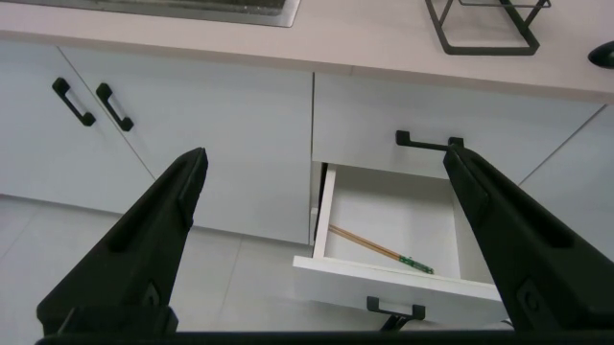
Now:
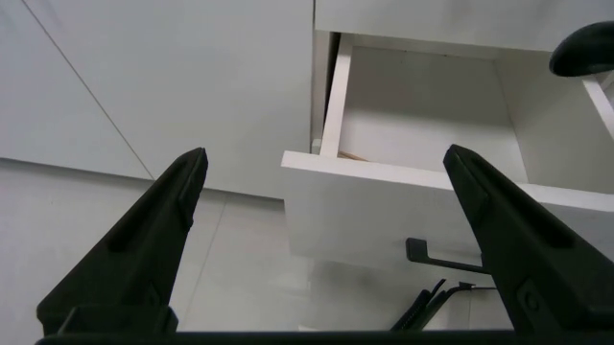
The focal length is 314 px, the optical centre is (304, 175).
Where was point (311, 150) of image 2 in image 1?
[310, 217]
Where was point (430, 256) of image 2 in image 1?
[380, 308]
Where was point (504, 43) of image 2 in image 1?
[432, 176]
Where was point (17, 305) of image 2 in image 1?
hidden
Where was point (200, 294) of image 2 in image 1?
[225, 314]
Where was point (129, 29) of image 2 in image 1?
[188, 152]
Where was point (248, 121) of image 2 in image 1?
[266, 200]
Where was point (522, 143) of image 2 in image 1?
[458, 217]
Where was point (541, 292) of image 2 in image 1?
on the gripper
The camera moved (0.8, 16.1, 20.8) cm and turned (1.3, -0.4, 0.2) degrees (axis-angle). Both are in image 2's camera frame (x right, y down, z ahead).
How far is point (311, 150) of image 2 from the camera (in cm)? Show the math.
Same point in image 1: (310, 217)
Lens distortion: small
With the camera's turn undone = (310, 217) rotated by (-1.3, 0.4, -0.2) degrees = (312, 224)
Shift in y = 224 − 150 = 74 px
Pixels from centre = 224 − 175 = 49 px
Depth = (focal length × move down − pixels from centre × move ahead) ÷ shift = (314 × 16.1 − 49 × 20.8) ÷ 74 = (5055.4 − 1019.2) ÷ 74 = 4036.2 ÷ 74 = 54.5 cm
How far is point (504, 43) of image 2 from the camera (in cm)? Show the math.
Same point in image 1: (432, 176)
Lens distortion: small
With the camera's turn undone = (432, 176) rotated by (-1.3, 0.4, -0.2) degrees = (435, 183)
Shift in y = 183 − 43 = 140 px
Pixels from centre = 183 − 175 = 8 px
Depth = (focal length × move down − pixels from centre × move ahead) ÷ shift = (314 × 16.1 − 8 × 20.8) ÷ 140 = (5055.4 − 166.4) ÷ 140 = 4889 ÷ 140 = 34.9 cm
